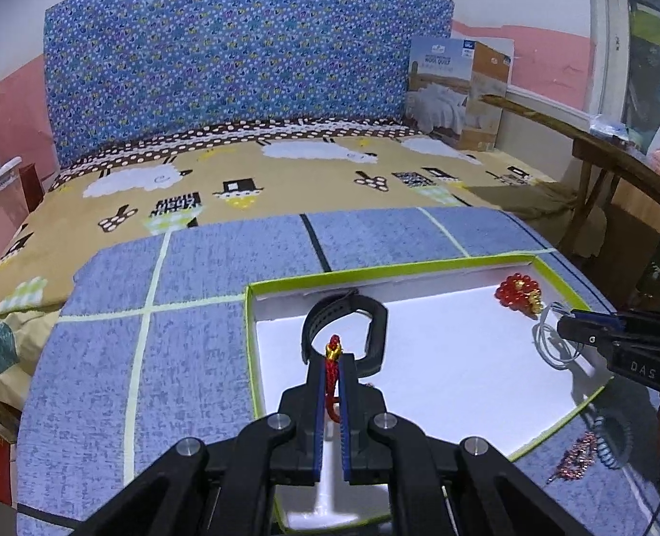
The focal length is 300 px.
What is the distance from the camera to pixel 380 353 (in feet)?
0.56

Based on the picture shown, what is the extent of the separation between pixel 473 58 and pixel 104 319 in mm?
1345

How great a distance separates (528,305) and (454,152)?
3.354ft

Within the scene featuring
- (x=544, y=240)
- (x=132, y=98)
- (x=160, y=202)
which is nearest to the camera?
(x=544, y=240)

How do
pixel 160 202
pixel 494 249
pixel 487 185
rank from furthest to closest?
pixel 487 185 → pixel 160 202 → pixel 494 249

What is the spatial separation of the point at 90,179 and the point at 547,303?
1128 millimetres

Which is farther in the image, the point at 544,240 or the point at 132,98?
the point at 132,98

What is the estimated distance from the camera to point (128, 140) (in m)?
0.94

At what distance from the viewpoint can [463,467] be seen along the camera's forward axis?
0.05 metres

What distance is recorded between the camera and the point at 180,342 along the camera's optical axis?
7.23 inches

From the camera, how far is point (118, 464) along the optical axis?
0.343ft

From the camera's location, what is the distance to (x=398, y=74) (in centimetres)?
122.3

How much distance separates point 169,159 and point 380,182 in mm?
651

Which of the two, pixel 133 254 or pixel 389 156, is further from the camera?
pixel 389 156

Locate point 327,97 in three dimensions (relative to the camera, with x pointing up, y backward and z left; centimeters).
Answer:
(78.6, -119.7, 1.1)

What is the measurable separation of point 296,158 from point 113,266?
64.1cm

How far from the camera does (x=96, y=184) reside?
633 millimetres

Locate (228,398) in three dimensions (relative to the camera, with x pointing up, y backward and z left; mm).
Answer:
(-76, -155, 60)

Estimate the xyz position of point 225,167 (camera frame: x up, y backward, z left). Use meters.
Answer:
(0.265, -0.704, 0.270)

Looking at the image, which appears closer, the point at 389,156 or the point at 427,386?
the point at 427,386

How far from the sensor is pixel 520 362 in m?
0.18

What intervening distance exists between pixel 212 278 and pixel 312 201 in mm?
340

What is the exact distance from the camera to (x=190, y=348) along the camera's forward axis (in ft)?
0.59
